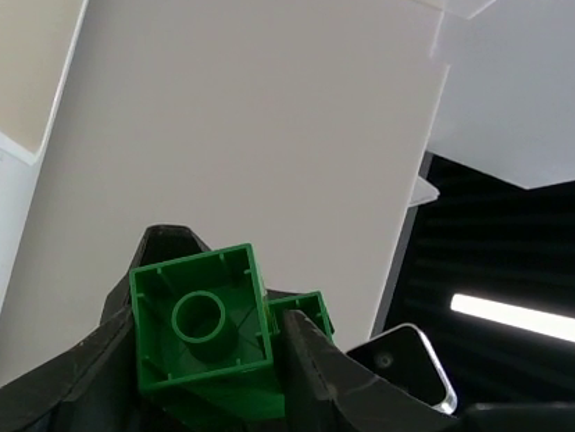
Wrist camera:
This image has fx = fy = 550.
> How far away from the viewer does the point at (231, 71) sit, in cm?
79.7
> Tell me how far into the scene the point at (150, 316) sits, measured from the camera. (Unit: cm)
14.5
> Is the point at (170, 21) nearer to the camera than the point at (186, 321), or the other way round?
point at (186, 321)
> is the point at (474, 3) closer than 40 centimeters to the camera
No.
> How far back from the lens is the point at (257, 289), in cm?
14.3
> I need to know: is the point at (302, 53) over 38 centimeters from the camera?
Yes.
